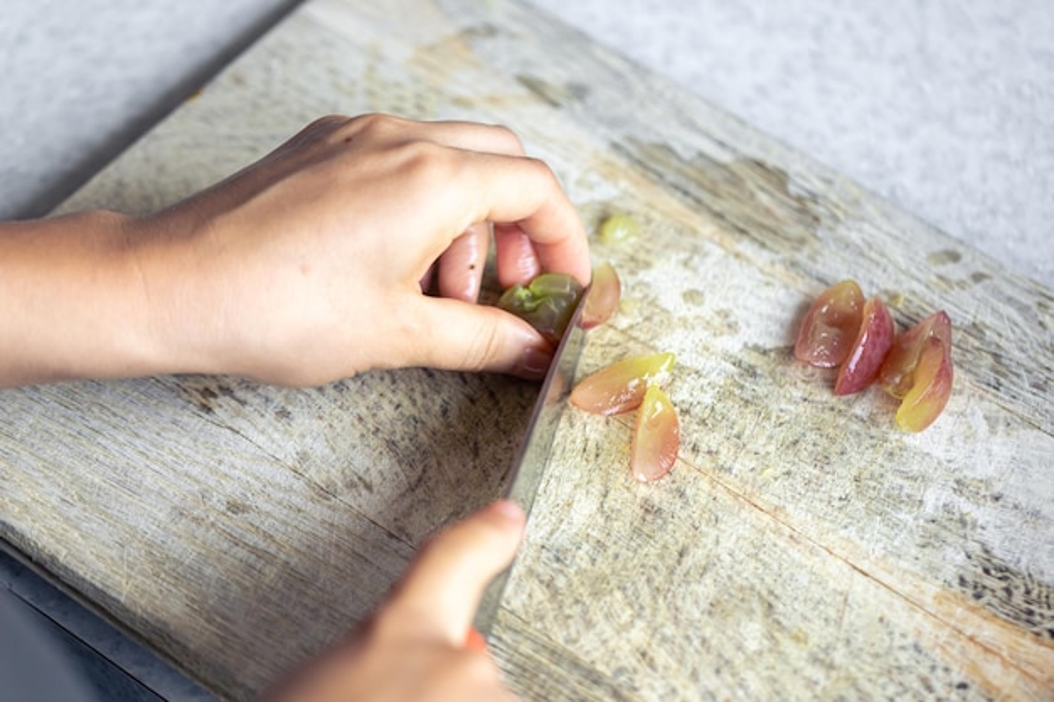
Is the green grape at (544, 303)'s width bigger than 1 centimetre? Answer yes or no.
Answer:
Yes
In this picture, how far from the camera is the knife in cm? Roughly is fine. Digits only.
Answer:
38
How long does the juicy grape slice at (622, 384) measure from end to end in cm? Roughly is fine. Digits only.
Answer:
3
